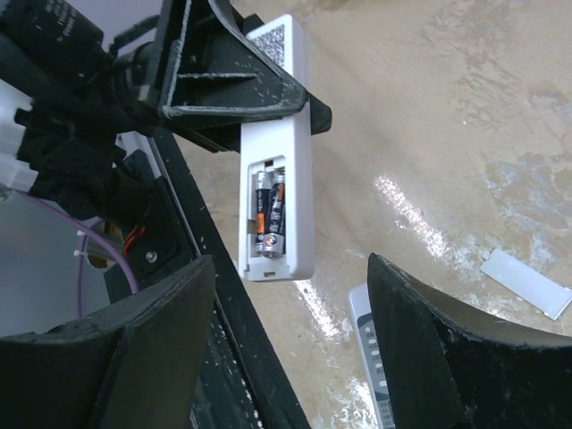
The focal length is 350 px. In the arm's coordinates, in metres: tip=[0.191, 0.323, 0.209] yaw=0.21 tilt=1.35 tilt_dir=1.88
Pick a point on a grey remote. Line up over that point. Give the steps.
Grey remote: pixel (360, 306)
Where the gripper would land: (302, 271)
Offset right in the picture ≈ -0.012 m, after correcting for the viewing angle (in raw pixels, the point is right of the landing spot)
Offset up in the picture ≈ 0.017 m, after correcting for the viewing angle (in raw pixels, the point is below the landing spot)
Picture right, in the arm's axes = (cos(yaw), sin(yaw)) = (cos(0.21), sin(0.21)) = (0.978, 0.208)
Picture up, in the arm's axes = (-sin(yaw), cos(yaw)) = (-0.208, 0.978)
Move = offset right · picture right + offset up · picture up = -0.012 · (0.978, 0.208) + 0.017 · (-0.208, 0.978) = (-0.015, 0.014) m
Target = tip + move = (0.191, 0.323) + (-0.015, 0.014) = (0.176, 0.337) m
Distance to move = √((-0.015)² + 0.014²) = 0.021 m
Lined up already (within 0.02 m)? 0.021 ≥ 0.02, so no
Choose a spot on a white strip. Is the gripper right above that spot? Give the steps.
White strip: pixel (547, 295)
Where the gripper would land: (302, 271)
Offset right in the picture ≈ 0.131 m
Offset up in the picture ≈ 0.015 m, after correcting for the viewing angle (in raw pixels, the point is below the landing spot)
Picture right, in the arm's axes = (cos(yaw), sin(yaw)) = (cos(0.21), sin(0.21)) = (0.978, 0.208)
Picture up, in the arm's axes = (-sin(yaw), cos(yaw)) = (-0.208, 0.978)
Move = offset right · picture right + offset up · picture up = 0.131 · (0.978, 0.208) + 0.015 · (-0.208, 0.978) = (0.125, 0.042) m
Target = tip + move = (0.191, 0.323) + (0.125, 0.042) = (0.316, 0.365) m
Distance to move = √(0.125² + 0.042²) = 0.132 m
Lined up (within 0.02 m)? 0.132 ≥ 0.02, so no
